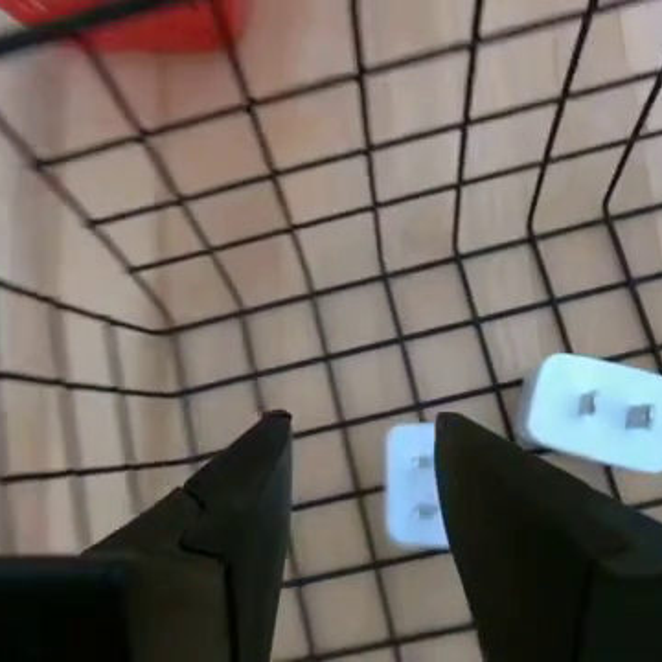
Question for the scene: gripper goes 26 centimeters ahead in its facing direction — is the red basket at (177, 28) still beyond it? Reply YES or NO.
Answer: NO
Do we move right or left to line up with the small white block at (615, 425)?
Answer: right
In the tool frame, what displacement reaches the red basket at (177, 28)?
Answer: 6.2 centimeters to the left / 8.7 centimeters up / 17.0 centimeters forward
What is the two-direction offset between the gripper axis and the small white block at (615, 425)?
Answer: 7.5 centimeters to the right / 2.6 centimeters down
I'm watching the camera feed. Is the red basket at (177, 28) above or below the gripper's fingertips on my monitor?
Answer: above
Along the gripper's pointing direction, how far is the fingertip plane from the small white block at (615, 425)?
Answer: 4.9 centimeters
